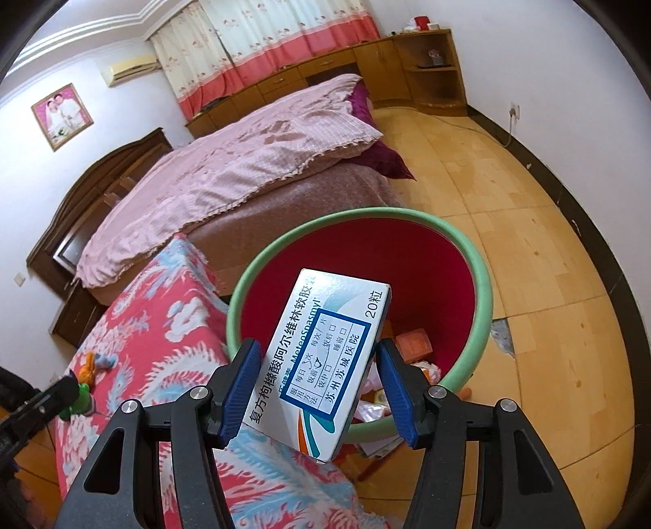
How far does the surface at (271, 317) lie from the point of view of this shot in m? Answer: 0.295 meters
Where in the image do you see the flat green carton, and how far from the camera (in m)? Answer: not in view
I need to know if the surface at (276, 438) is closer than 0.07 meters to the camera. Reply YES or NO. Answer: NO
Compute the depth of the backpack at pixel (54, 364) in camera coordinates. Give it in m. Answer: not in the image
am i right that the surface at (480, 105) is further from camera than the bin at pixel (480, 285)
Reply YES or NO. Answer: YES
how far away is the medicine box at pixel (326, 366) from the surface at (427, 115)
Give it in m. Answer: 2.380 meters
